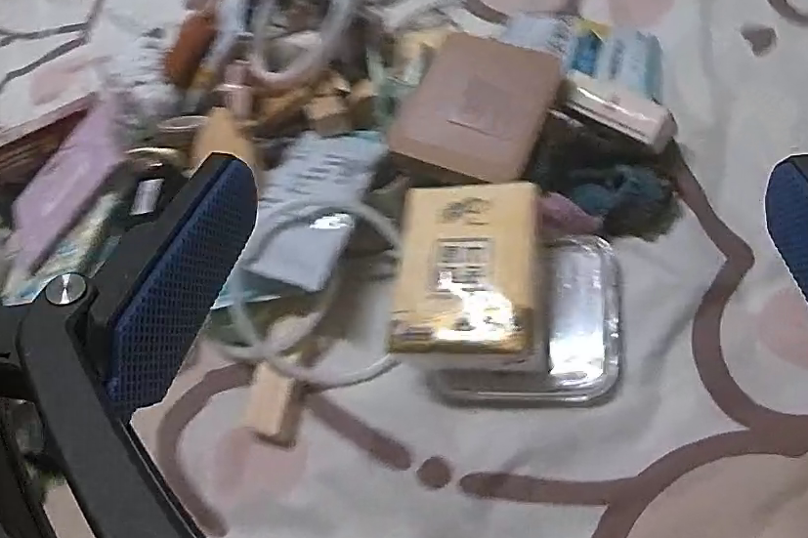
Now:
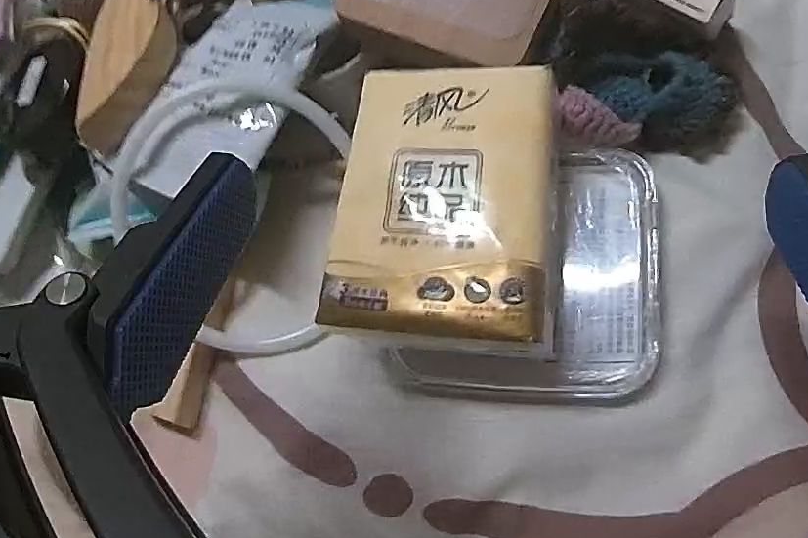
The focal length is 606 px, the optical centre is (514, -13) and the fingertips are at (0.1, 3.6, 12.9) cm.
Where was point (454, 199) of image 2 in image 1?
[474, 268]
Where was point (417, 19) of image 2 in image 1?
[444, 151]
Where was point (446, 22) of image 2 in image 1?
[464, 154]
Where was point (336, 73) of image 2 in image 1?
[386, 189]
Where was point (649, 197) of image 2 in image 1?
[609, 266]
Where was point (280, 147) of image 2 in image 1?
[352, 243]
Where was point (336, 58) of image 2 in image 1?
[385, 178]
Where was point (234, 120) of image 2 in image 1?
[317, 223]
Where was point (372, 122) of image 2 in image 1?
[417, 223]
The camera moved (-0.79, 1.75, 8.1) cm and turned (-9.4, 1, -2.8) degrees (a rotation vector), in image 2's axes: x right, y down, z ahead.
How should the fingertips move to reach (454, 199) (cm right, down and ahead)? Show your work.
Same point in image 1: (474, 268)
Lens distortion: too large to triangulate
Estimated depth ≈ 13.5 cm
Right of the camera ≈ -1.4 cm
Down from the camera ≈ 5.0 cm
From the fingertips = (right, down, depth) − fingertips = (-1.4, 5.0, 13.5) − (0.1, 3.6, 12.9) = (-1.5, 1.4, 0.6) cm
Would the fingertips close on that exact spot? maybe
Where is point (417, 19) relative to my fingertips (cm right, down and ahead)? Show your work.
Same point in image 1: (444, 151)
Lens distortion: too large to triangulate
Estimated depth ≈ 17.6 cm
Right of the camera = (x − centre x) × depth ÷ focal length = (417 − 514) × 17.6 ÷ 606 = -2.8 cm
Down from the camera = (y − centre y) × depth ÷ focal length = (19 − (-13)) × 17.6 ÷ 606 = 0.9 cm
From the fingertips = (right, down, depth) − fingertips = (-2.8, 0.9, 17.6) − (0.1, 3.6, 12.9) = (-2.9, -2.7, 4.7) cm
Would the fingertips close on that exact spot? no
